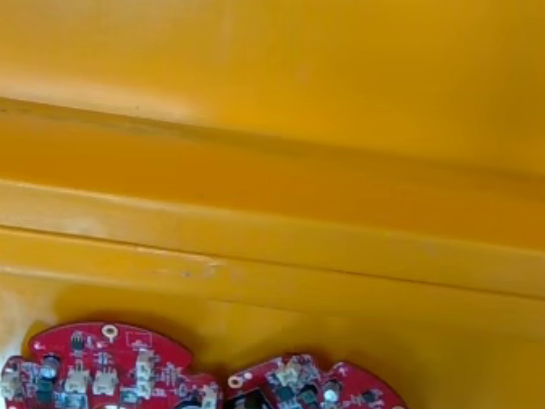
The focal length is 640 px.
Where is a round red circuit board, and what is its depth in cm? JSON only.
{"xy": [109, 387], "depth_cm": 25.2}
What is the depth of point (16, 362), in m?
0.257
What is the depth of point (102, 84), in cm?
23.3
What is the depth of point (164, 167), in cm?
20.3
